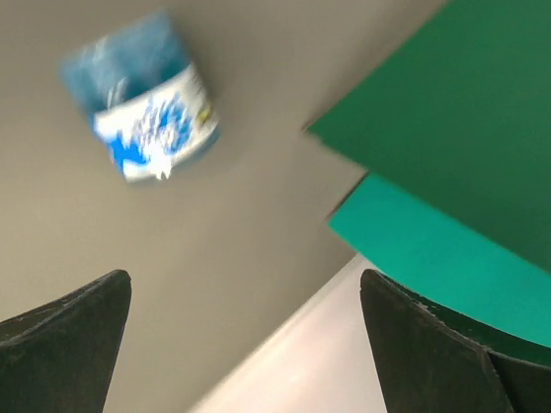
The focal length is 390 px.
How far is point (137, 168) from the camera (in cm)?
20.9
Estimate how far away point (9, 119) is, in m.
0.23
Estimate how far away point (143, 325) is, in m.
0.32
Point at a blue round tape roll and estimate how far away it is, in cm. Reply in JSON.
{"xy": [136, 82], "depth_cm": 18.7}
